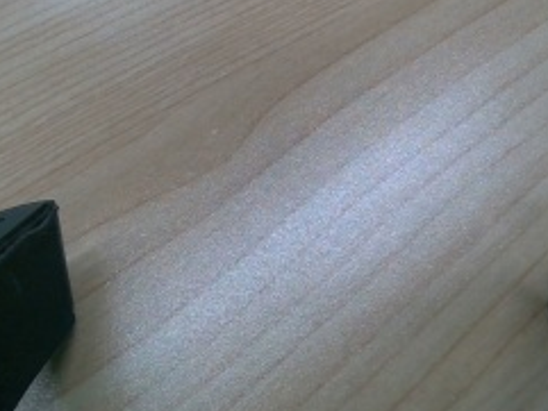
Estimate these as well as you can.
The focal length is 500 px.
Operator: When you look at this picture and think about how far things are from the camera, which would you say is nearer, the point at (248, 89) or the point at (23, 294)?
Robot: The point at (23, 294)
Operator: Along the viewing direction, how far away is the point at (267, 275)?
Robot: 9.9 centimeters
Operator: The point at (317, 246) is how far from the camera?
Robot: 10.2 centimeters
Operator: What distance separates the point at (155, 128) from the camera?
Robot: 11.4 centimeters
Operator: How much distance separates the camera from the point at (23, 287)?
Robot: 7.3 centimeters
